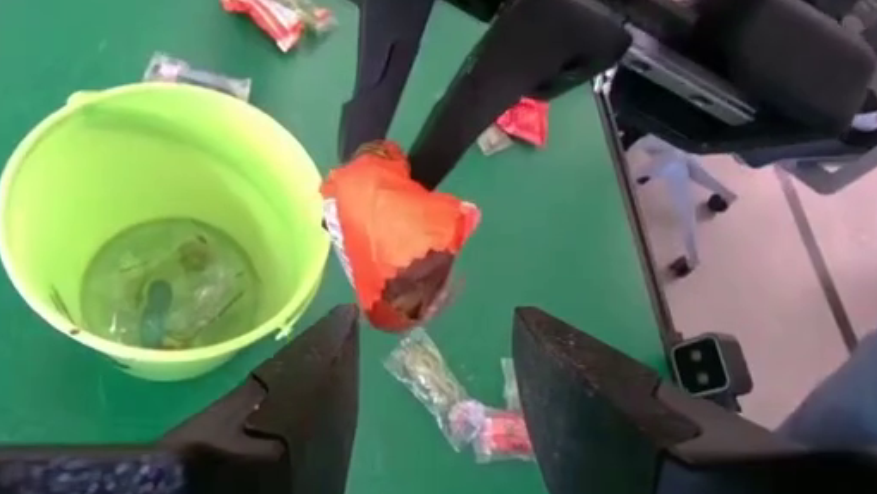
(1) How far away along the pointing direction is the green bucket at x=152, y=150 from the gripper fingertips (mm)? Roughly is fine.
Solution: Approximately 216mm
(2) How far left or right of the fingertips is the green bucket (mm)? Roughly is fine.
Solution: 146mm to the left
